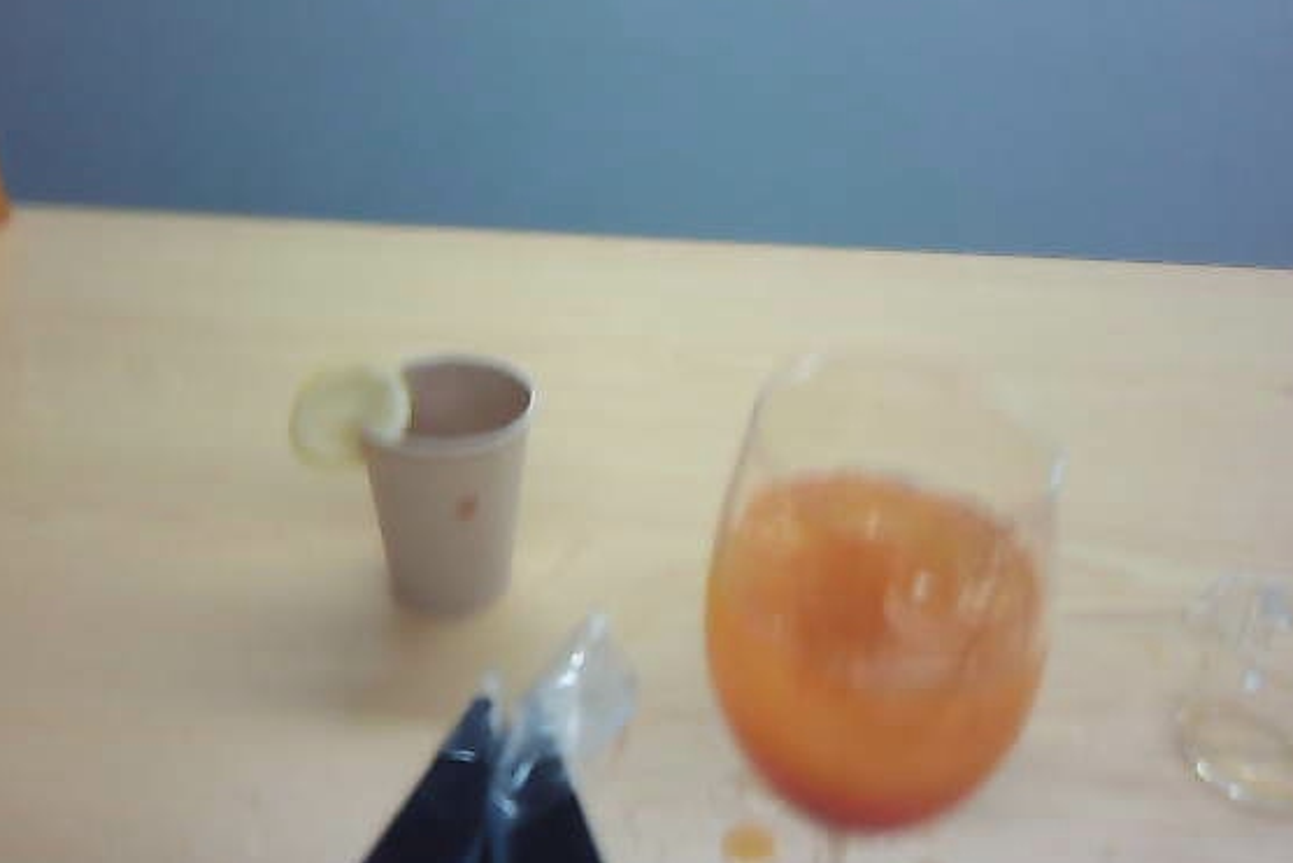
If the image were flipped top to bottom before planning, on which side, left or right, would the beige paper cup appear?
Left.

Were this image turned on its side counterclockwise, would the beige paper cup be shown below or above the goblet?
Below.

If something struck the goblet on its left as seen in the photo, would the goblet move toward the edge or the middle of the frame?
The edge.

